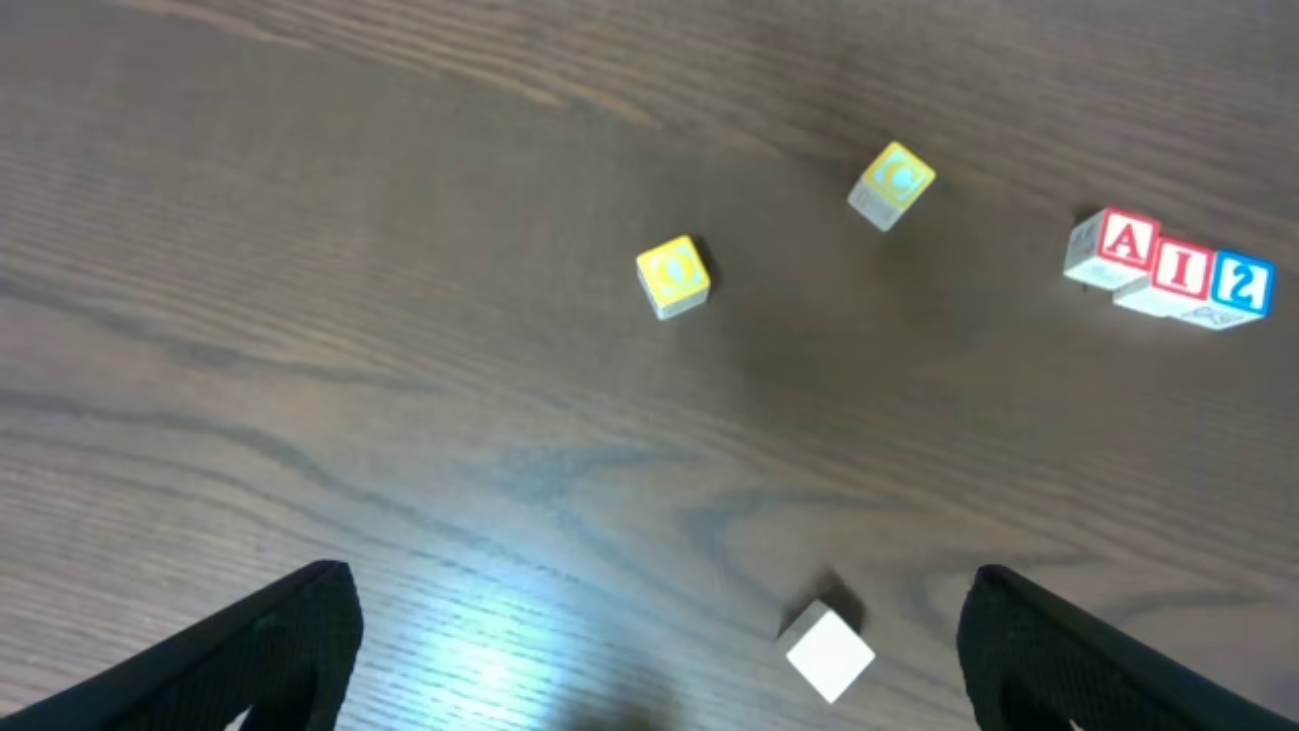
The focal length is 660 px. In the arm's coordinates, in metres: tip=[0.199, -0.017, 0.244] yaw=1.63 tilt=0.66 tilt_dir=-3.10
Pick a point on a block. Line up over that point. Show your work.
Block: pixel (900, 175)
Spot straight below the gripper: (646, 528)
Gap right in the image ≈ 0.132 m
Gap up in the image ≈ 0.184 m
Image right, in the arm's axes = (cos(yaw), sin(yaw)) = (cos(1.63), sin(1.63)) = (-0.059, 0.998)
Image up, in the arm's axes = (-sin(yaw), cos(yaw)) = (-0.998, -0.059)
Move = gap right × image right + gap up × image up = 0.132 × (-0.059, 0.998) + 0.184 × (-0.998, -0.059) = (-0.191, 0.121) m
Target = tip + move = (0.199, -0.017) + (-0.191, 0.121) = (0.008, 0.104) m
Length of the move = √((-0.191)² + 0.121²) = 0.226 m
Lined up to begin with (within 0.02 m)? 0.226 ≥ 0.02, so no
